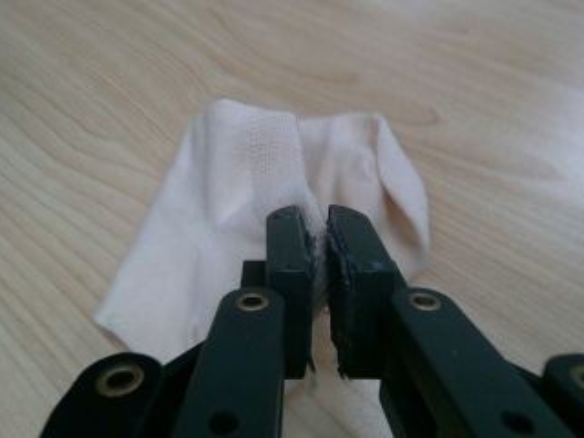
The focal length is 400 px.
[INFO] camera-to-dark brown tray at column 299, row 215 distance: not in the image
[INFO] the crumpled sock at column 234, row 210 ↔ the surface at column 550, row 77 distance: 161 mm
